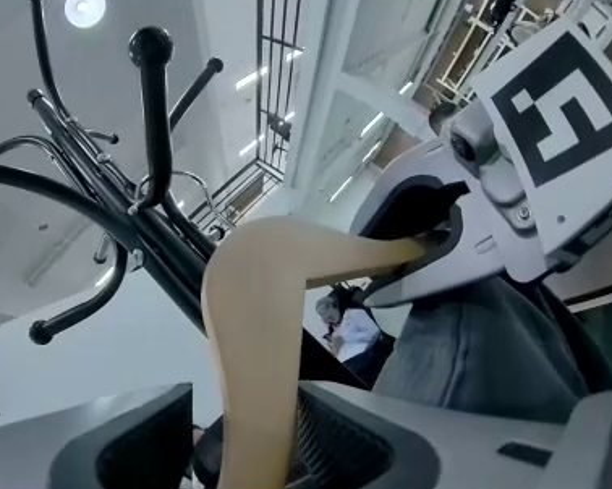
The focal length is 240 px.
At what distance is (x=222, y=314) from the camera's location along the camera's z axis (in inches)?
3.63

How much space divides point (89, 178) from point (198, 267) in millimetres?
139

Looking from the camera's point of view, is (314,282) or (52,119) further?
(52,119)

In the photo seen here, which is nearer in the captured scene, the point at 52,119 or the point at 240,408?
the point at 240,408

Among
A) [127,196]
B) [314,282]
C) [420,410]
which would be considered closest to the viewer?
[420,410]

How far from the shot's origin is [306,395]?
98 mm

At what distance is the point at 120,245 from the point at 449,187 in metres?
0.23

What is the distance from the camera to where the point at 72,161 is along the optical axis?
0.17 m

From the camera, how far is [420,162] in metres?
0.17

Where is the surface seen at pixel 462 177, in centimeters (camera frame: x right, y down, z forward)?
(9.8, -4.2, 14.6)

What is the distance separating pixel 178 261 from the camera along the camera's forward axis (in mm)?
158

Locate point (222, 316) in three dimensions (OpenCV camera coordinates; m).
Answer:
(-0.033, 0.029, 0.092)

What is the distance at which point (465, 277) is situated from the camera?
13.6 cm

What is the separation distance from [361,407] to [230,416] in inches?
1.94

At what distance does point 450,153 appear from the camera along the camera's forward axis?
0.15m

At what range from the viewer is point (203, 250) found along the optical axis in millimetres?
173

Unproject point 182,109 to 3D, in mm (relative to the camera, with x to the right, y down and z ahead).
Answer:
(-132, -157, 235)

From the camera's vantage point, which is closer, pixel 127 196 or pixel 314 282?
pixel 314 282

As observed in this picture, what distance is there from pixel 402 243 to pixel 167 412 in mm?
172

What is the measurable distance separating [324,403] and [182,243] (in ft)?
0.47

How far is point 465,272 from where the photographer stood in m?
0.14

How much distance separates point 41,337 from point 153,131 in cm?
19.0

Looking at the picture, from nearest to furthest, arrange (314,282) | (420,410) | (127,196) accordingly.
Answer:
1. (420,410)
2. (314,282)
3. (127,196)
